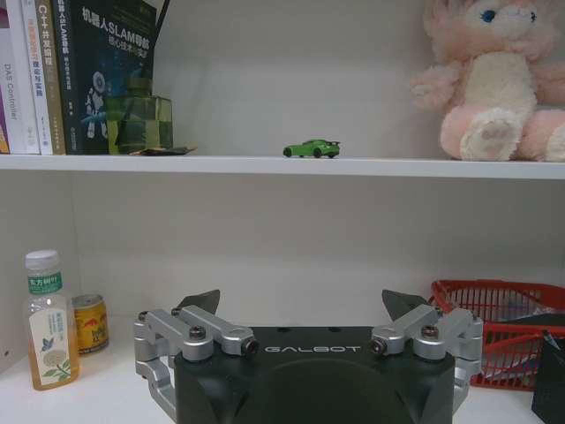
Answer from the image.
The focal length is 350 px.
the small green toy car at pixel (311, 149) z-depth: 18 inches
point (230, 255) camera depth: 27 inches
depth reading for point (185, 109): 26 inches
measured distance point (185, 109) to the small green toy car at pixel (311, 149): 12 inches
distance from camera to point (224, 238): 27 inches
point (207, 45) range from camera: 25 inches
